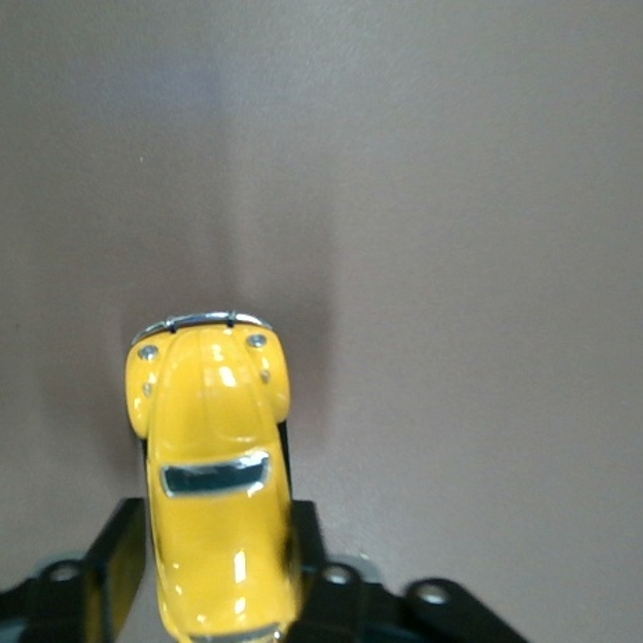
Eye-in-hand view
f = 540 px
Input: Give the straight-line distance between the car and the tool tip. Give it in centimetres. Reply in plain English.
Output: 3.1 centimetres.
